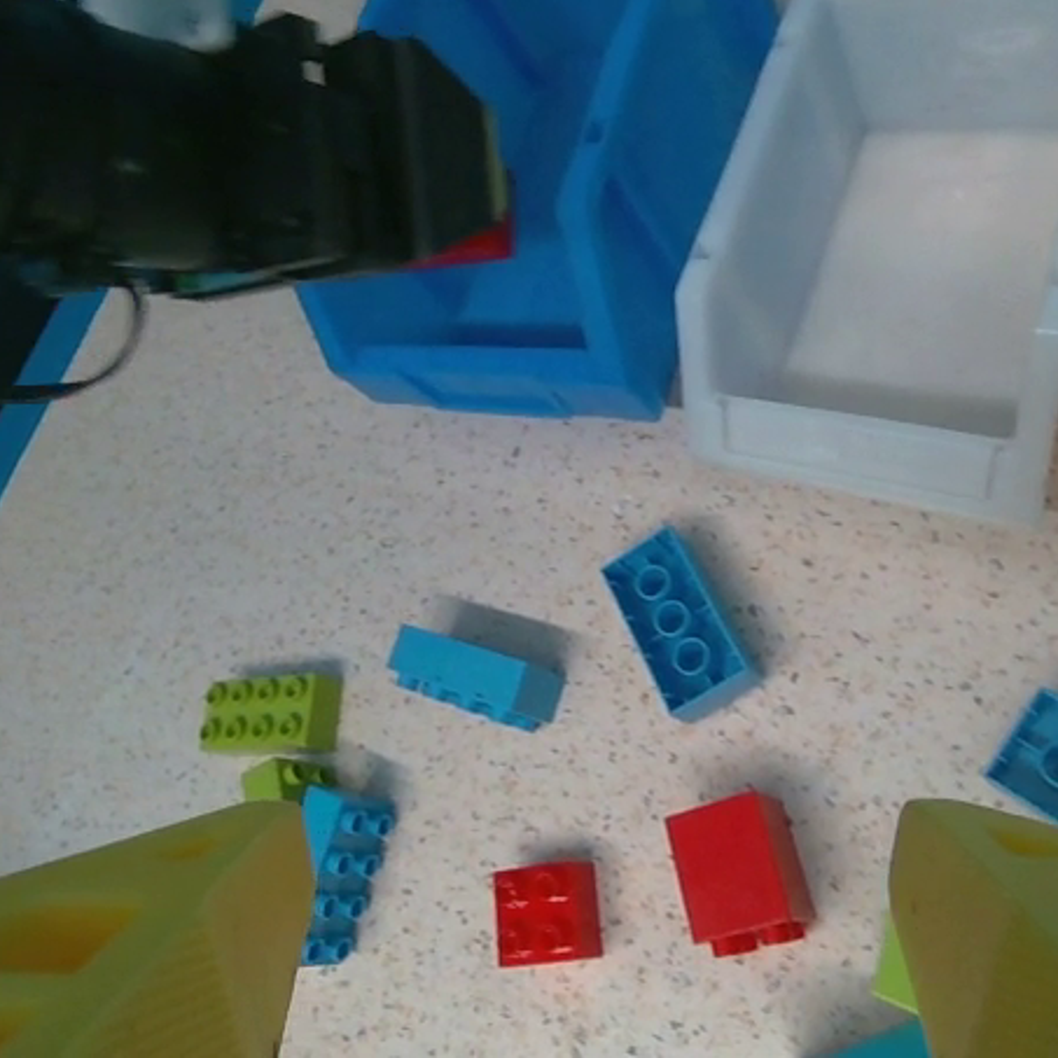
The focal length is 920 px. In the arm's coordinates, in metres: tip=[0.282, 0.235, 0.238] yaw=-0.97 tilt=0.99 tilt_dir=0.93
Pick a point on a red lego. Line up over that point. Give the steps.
Red lego: at (746, 888)
Going straight down, the gripper lands at: (928, 913)
Error right in the picture ≈ -0.046 m
Error up in the picture ≈ 0.007 m
Picture right, in the arm's axes = (cos(yaw), sin(yaw)) = (cos(-0.97), sin(-0.97)) = (0.565, -0.825)
Picture up, in the arm's axes = (-sin(yaw), cos(yaw)) = (0.825, 0.565)
Move = error right × picture right + error up × picture up = -0.046 × (0.565, -0.825) + 0.007 × (0.825, 0.565) = (-0.020, 0.042) m
New position = tip + move = (0.282, 0.235) + (-0.020, 0.042) = (0.262, 0.277) m
Distance to move = √((-0.020)² + 0.042²) = 0.047 m
Lined up before the move (within 0.02 m)? 0.047 ≥ 0.02, so no
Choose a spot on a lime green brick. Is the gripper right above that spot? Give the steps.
Lime green brick: at (262, 713)
Going straight down, the gripper lands at: (928, 913)
Error right in the picture ≈ -0.263 m
Error up in the picture ≈ 0.085 m
Picture right, in the arm's axes = (cos(yaw), sin(yaw)) = (cos(-0.97), sin(-0.97)) = (0.565, -0.825)
Picture up, in the arm's axes = (-sin(yaw), cos(yaw)) = (0.825, 0.565)
Move = error right × picture right + error up × picture up = -0.263 × (0.565, -0.825) + 0.085 × (0.825, 0.565) = (-0.078, 0.265) m
New position = tip + move = (0.282, 0.235) + (-0.078, 0.265) = (0.204, 0.500) m
Distance to move = √((-0.078)² + 0.265²) = 0.276 m
Lined up (within 0.02 m)? 0.276 ≥ 0.02, so no
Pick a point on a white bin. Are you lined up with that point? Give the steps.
White bin: at (891, 293)
Going straight down, the gripper lands at: (928, 913)
Error right in the picture ≈ 0.024 m (measured parallel to the ground, though from here the point appears left of the landing spot)
Error up in the picture ≈ 0.220 m
Picture right, in the arm's axes = (cos(yaw), sin(yaw)) = (cos(-0.97), sin(-0.97)) = (0.565, -0.825)
Picture up, in the arm's axes = (-sin(yaw), cos(yaw)) = (0.825, 0.565)
Move = error right × picture right + error up × picture up = 0.024 × (0.565, -0.825) + 0.220 × (0.825, 0.565) = (0.195, 0.104) m
New position = tip + move = (0.282, 0.235) + (0.195, 0.104) = (0.477, 0.339) m
Distance to move = √(0.195² + 0.104²) = 0.221 m
Lined up (within 0.02 m)? 0.221 ≥ 0.02, so no
